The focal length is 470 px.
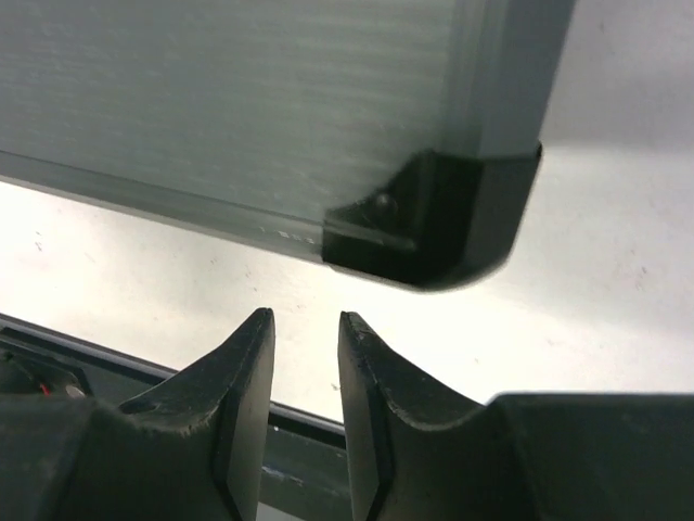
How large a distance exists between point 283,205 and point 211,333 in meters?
0.25

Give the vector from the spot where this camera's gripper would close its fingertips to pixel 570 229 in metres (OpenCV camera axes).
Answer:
(0.110, -0.031, 0.061)

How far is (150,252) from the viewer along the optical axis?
32.5cm

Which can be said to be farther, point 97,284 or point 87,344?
point 87,344

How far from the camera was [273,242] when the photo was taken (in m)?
0.14

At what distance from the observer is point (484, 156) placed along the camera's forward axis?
0.344 feet

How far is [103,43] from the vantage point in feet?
0.40

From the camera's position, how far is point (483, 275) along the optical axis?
0.13 m

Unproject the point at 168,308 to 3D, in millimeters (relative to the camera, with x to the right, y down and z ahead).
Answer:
(-137, 37, 354)

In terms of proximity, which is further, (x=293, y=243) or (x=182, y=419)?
(x=293, y=243)

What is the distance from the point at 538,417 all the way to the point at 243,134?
0.11 meters

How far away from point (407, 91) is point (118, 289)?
334 mm

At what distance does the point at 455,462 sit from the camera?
0.04 metres

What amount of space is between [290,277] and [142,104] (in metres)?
0.17

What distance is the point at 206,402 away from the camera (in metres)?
0.07

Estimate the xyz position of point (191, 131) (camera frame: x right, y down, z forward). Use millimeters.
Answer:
(-43, -35, 126)

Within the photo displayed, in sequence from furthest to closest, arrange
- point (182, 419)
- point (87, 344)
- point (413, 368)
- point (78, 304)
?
point (87, 344), point (78, 304), point (413, 368), point (182, 419)

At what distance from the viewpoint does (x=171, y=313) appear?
355mm

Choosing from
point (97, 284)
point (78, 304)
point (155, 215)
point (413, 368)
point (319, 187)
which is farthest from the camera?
point (78, 304)

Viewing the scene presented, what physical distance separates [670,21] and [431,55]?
4.57 inches

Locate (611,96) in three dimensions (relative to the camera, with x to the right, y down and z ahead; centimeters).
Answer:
(9.6, -6.0, 17.8)

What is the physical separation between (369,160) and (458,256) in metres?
0.03

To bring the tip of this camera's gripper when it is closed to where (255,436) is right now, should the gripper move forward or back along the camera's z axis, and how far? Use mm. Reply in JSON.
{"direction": "back", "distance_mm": 47}

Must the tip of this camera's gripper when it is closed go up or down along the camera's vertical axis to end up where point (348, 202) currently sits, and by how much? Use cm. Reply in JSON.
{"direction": "up", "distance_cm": 3.3}

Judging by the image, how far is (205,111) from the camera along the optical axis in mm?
122

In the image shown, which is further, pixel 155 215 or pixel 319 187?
pixel 155 215

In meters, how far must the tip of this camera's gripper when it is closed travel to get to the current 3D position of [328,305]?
0.14
